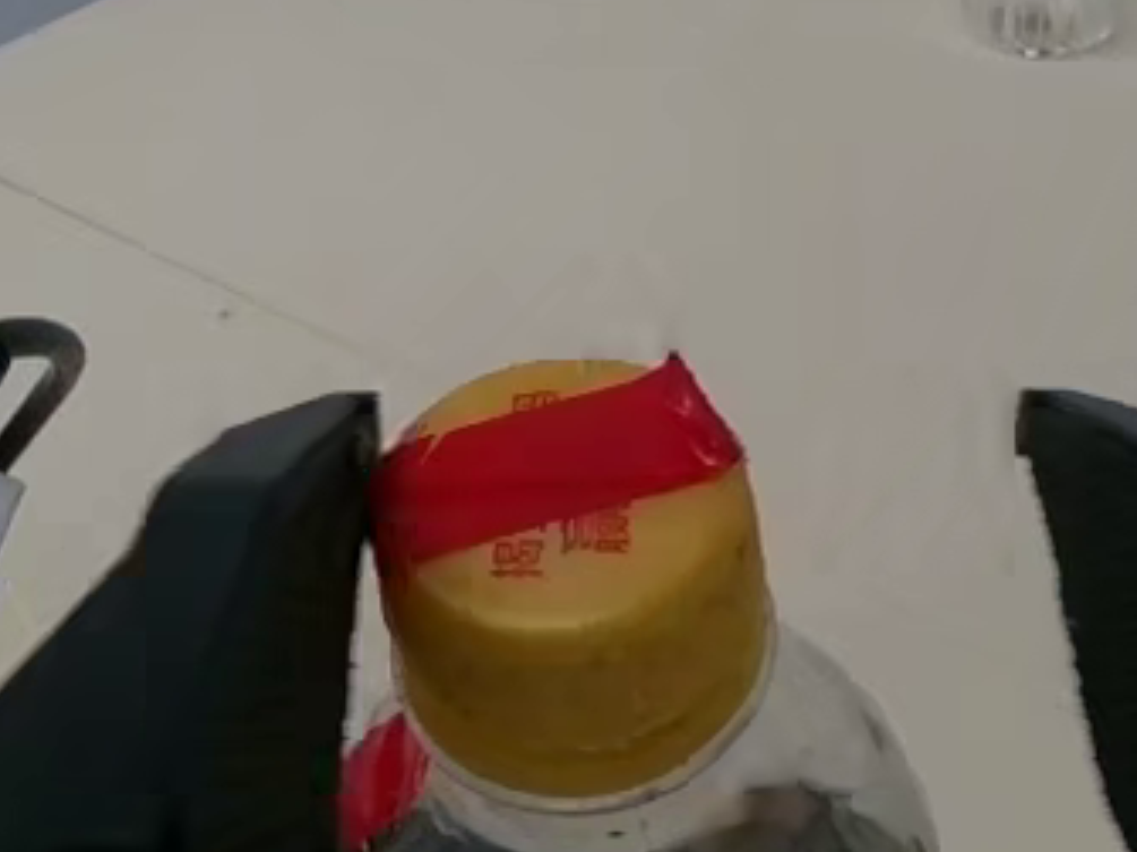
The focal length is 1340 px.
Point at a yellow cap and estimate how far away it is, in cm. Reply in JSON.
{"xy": [585, 653], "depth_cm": 8.9}
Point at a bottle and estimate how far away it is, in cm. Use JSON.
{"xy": [636, 833], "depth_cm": 10.4}
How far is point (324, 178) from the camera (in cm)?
54.9
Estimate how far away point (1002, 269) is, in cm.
43.5
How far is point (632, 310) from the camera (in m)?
0.448
